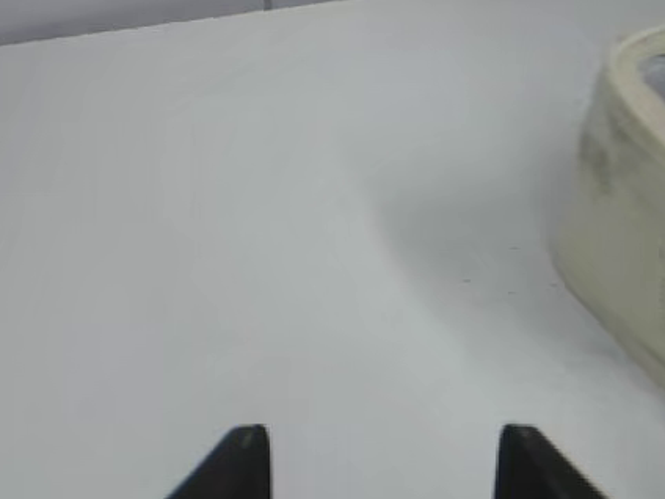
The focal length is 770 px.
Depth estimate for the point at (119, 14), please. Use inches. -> 27.8 in.
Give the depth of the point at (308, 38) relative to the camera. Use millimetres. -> 676 mm.
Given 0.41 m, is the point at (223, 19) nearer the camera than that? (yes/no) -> No.
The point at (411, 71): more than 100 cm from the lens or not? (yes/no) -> No.
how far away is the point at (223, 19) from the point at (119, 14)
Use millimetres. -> 92 mm.
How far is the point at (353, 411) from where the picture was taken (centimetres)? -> 41.5 cm.
